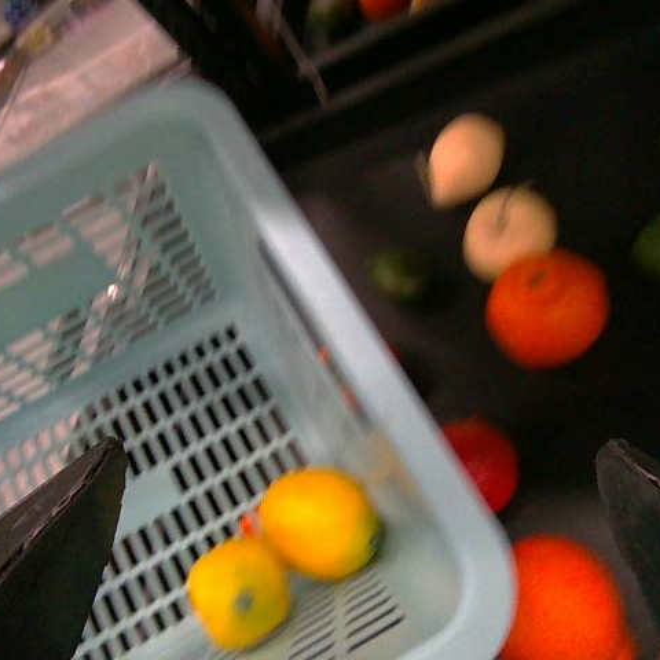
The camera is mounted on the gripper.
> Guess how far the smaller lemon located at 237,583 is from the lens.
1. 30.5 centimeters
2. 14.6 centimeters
1. 30.5 centimeters
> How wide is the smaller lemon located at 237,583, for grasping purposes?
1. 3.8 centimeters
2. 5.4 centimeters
2. 5.4 centimeters
